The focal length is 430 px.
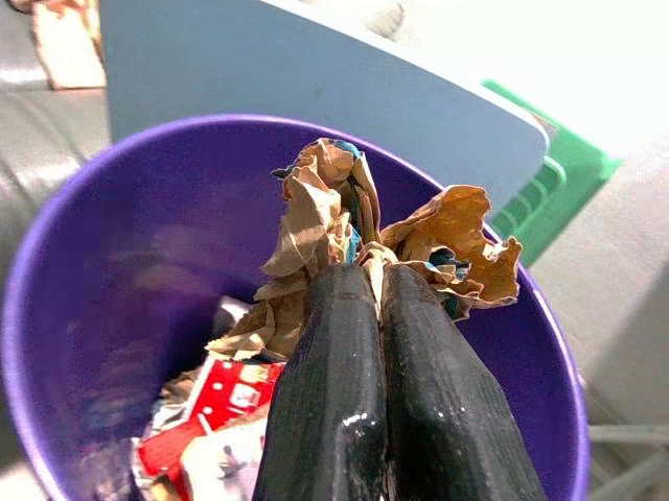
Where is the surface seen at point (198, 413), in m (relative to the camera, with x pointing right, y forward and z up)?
(-0.111, 0.336, -0.130)

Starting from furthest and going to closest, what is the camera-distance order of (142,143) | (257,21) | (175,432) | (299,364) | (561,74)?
(561,74), (175,432), (257,21), (142,143), (299,364)

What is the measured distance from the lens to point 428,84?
1.037 ft

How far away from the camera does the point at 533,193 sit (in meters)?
0.613

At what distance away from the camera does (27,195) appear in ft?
1.153

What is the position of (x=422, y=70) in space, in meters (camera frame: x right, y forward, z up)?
(0.063, 0.309, 0.134)

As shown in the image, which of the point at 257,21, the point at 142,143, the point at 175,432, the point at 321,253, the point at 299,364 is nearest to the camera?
the point at 299,364

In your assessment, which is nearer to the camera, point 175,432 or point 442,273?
point 442,273

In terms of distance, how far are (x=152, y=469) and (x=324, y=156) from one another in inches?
11.32

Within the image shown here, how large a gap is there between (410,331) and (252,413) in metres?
0.311

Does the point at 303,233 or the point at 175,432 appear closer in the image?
the point at 303,233

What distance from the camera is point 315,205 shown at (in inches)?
4.61

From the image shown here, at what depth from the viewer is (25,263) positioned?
0.158 meters

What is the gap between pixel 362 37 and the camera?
0.291 meters

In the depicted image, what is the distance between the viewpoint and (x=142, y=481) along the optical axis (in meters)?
0.298

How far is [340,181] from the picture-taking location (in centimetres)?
13.0

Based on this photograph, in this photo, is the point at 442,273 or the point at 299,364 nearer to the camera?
the point at 299,364

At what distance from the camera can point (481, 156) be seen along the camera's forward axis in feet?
1.183

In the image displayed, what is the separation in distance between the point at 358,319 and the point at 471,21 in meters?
0.984

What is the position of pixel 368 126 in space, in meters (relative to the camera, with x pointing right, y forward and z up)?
(0.025, 0.334, 0.099)

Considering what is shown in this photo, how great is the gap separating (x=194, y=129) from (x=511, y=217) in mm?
525

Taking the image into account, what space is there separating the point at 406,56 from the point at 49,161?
0.317m

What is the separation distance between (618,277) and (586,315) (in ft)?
0.390
